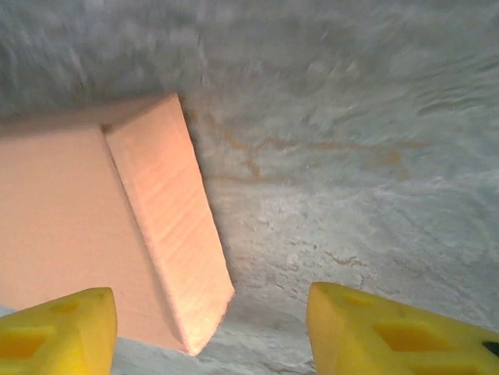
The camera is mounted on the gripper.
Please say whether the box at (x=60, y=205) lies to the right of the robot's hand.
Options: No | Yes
No
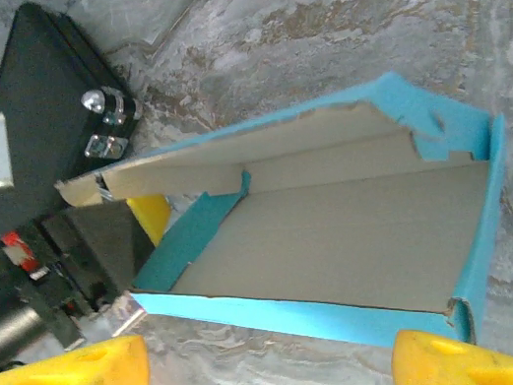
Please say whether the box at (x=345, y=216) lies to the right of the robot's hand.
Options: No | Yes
Yes
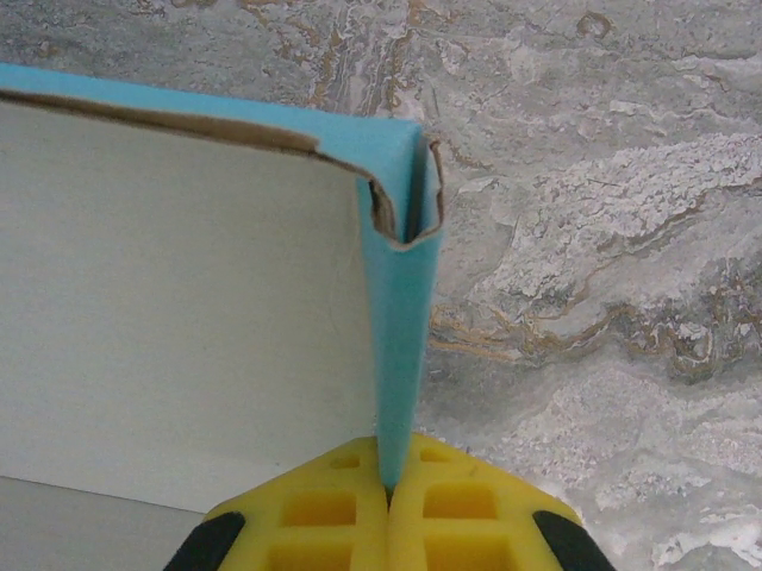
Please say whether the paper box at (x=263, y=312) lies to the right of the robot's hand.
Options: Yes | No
No
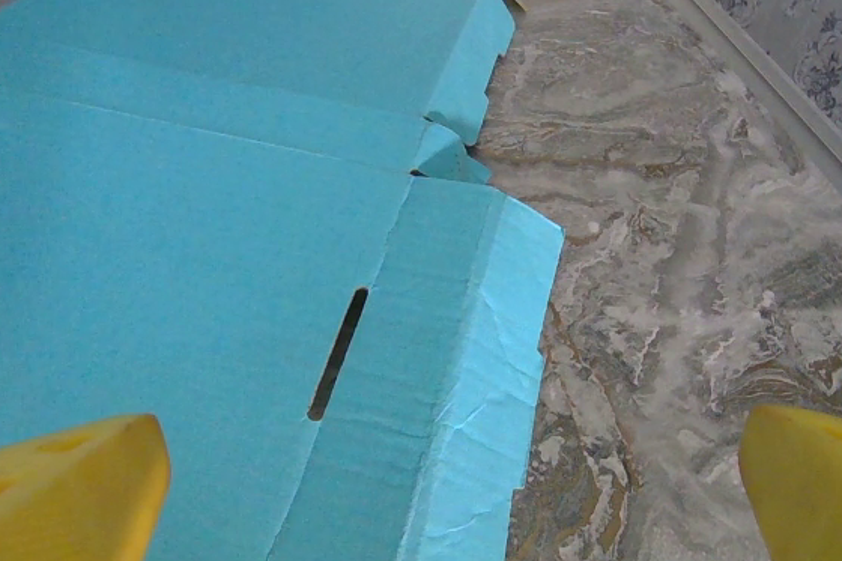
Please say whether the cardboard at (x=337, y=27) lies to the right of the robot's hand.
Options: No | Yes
No
